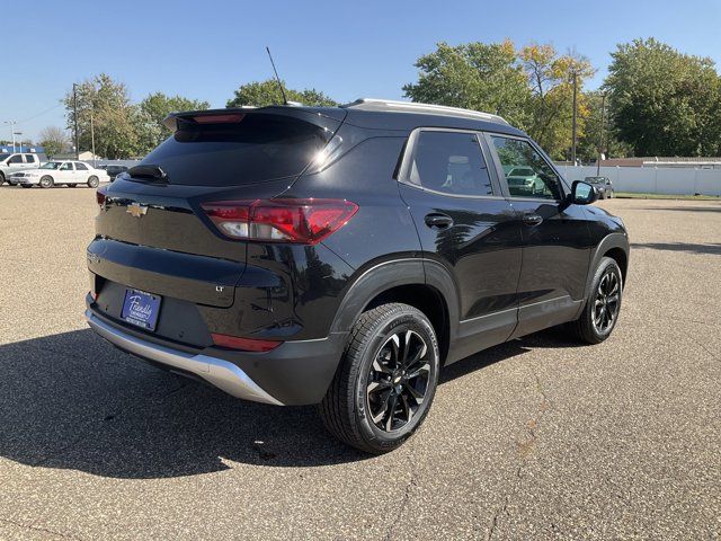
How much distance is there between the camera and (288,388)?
8.93 ft

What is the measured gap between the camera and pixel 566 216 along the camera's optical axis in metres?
4.44

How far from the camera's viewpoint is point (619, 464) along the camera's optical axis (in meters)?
3.07

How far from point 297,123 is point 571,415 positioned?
2.45m

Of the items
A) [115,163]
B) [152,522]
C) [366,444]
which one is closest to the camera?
[152,522]

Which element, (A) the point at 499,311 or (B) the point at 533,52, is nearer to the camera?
(A) the point at 499,311

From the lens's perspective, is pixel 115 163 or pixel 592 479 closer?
pixel 592 479

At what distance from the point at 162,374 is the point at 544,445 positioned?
2.63 meters

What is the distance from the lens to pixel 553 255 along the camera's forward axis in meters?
4.28

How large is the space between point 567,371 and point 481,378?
2.37ft

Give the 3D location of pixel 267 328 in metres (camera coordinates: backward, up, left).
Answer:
(-2.64, -0.26, 0.42)

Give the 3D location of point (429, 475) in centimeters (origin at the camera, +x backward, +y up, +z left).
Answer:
(-295, -103, -35)

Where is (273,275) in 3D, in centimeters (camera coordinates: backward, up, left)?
(-262, -2, 39)

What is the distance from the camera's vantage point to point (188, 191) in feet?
9.46

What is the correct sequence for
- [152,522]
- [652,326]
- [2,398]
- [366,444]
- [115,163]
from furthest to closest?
[115,163] → [652,326] → [2,398] → [366,444] → [152,522]

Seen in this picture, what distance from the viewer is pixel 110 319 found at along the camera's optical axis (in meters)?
3.28

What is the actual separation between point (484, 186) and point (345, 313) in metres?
1.50

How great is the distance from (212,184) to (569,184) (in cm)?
304

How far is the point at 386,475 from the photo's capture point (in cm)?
296

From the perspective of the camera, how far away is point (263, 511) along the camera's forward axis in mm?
2607

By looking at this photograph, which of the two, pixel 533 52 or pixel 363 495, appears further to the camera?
pixel 533 52

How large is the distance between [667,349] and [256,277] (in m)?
4.00

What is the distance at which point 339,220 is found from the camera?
9.08 feet
